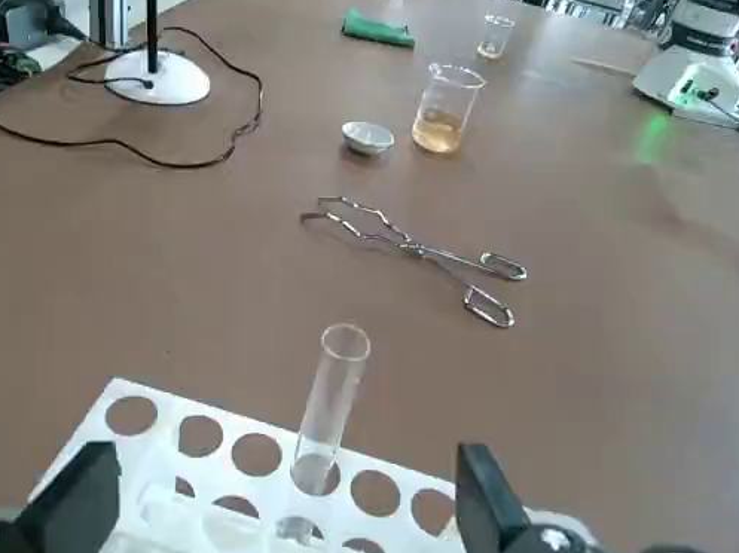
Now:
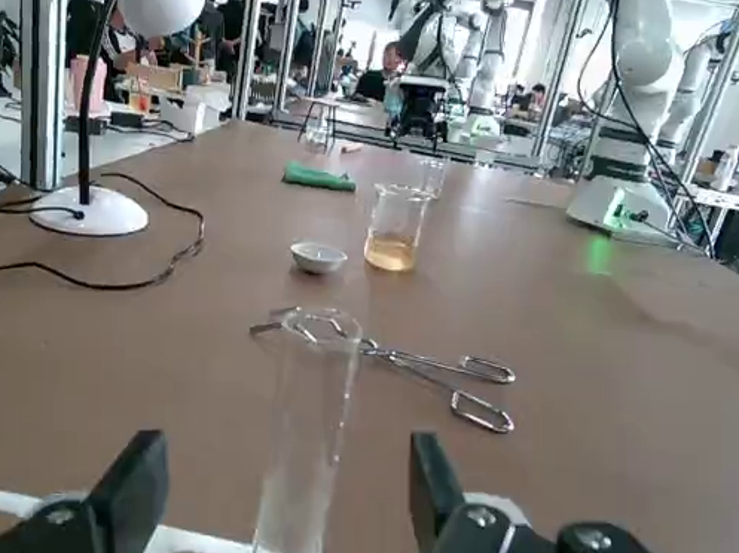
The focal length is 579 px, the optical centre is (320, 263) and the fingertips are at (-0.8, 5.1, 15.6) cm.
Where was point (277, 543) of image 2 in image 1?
[314, 436]
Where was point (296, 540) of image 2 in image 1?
[325, 434]
